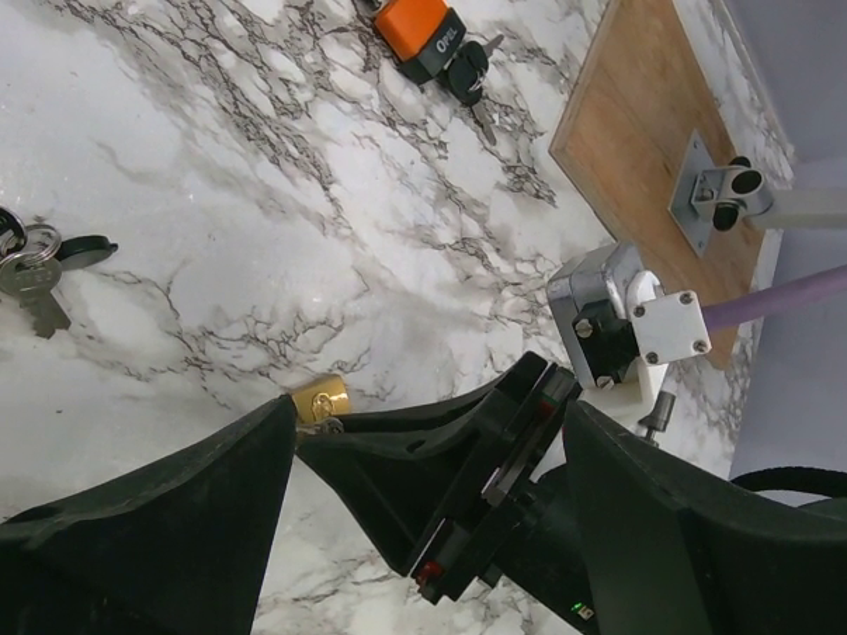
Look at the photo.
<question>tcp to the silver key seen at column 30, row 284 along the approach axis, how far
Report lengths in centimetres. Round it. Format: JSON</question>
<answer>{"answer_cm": 7}</answer>
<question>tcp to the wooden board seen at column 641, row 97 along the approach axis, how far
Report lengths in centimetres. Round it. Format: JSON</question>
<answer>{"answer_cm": 40}</answer>
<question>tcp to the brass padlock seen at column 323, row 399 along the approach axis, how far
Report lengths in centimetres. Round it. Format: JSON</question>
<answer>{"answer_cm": 9}</answer>
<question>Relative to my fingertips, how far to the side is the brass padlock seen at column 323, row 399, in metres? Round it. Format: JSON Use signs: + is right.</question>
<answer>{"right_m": -0.06}</answer>
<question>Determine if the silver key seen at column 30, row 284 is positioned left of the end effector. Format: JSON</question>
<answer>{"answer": true}</answer>
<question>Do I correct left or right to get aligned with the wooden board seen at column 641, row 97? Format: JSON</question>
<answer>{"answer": "right"}</answer>
